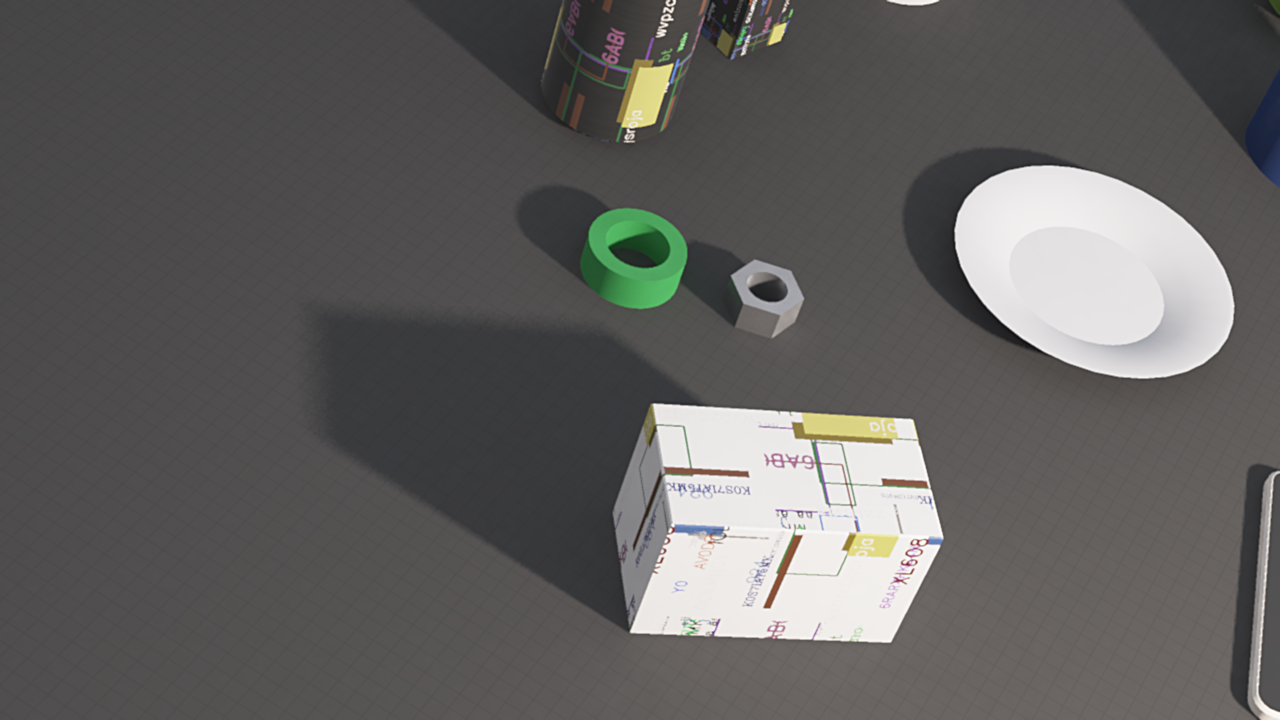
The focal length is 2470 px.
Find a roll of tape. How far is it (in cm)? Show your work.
Pixel: (626, 277)
Opposite edges: (585, 244), (681, 272)
Apparent size = √((681 − 585)² + (272 − 244)²) = 100 px
Real size ≈ 4.8 cm
Distance = focal length × real size / apparent size = 2470 × 4.8 / 100 = 118.6 cm
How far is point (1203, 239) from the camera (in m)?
1.29
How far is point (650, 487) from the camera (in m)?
1.03
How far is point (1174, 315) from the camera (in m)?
1.26
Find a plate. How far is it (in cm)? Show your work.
Pixel: (1094, 271)
Opposite edges: (960, 210), (1228, 332)
Apparent size = √((1228 − 960)² + (332 − 210)²) = 294 px
Real size ≈ 14.8 cm
Distance = focal length × real size / apparent size = 2470 × 14.8 / 294 = 124.3 cm
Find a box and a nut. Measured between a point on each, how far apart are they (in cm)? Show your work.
Box: pixel (773, 524), depth ≈ 101.2 cm
Nut: pixel (768, 288), depth ≈ 120.6 cm
Difference in the image plane ≈ 10.3 cm
Depth difference = 120.6 − 101.2 = 19.4 cm
Straight-line distance = √(difference in the image plane² + depth difference²) = √(10.3² + 19.4²) = 22.0 cm
